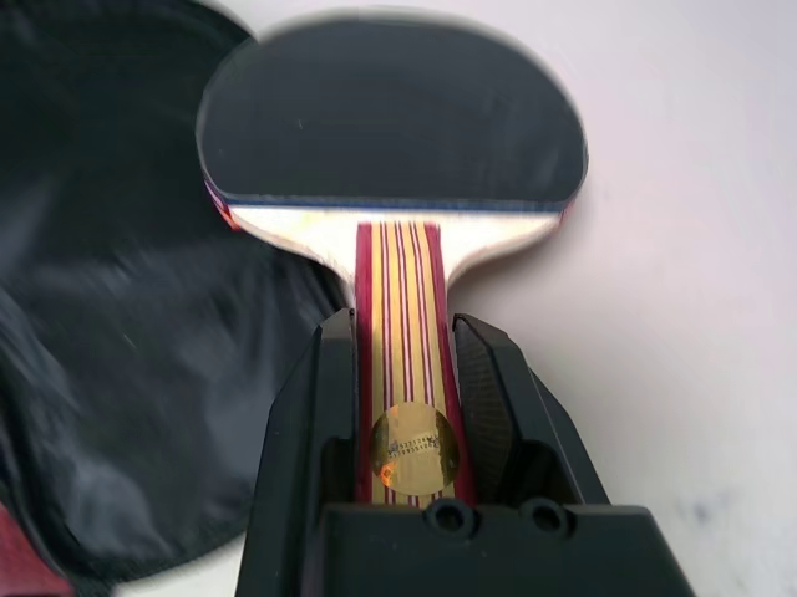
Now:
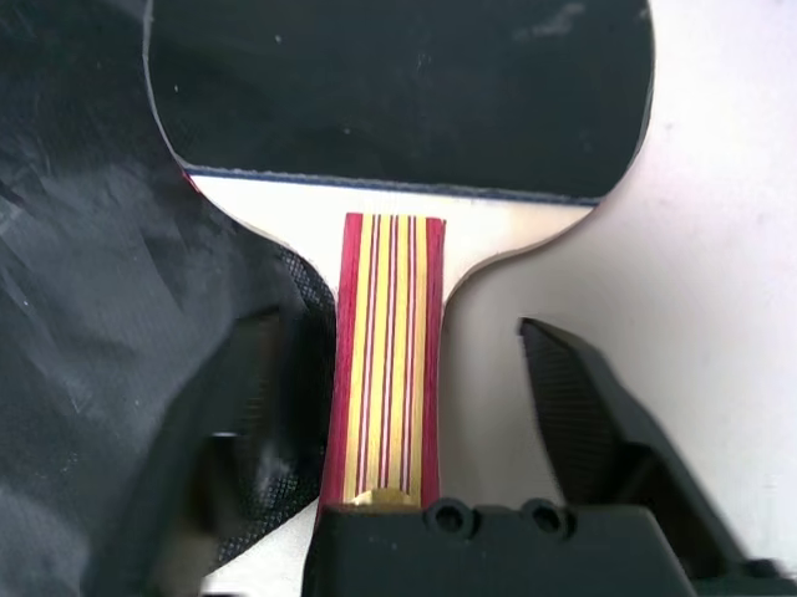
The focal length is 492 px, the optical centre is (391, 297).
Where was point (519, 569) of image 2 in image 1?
on the gripper
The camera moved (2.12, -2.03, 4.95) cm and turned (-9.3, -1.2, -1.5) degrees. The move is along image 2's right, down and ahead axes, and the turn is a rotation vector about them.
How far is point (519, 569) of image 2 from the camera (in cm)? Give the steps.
Same point in image 1: it moves with the camera, so can't triangulate
Estimated depth ≈ 6.1 cm
